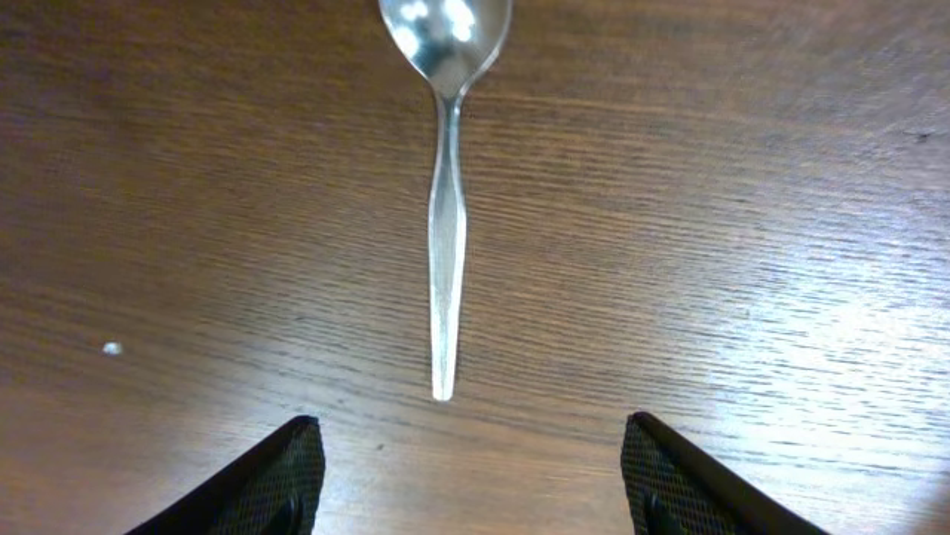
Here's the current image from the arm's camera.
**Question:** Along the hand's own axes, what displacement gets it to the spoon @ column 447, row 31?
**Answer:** 6 millimeters left, then 72 millimeters up, then 48 millimeters forward

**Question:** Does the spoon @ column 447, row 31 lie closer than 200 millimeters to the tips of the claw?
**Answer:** yes

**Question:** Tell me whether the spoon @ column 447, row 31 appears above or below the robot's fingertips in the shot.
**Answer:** above

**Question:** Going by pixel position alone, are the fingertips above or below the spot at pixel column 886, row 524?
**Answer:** above

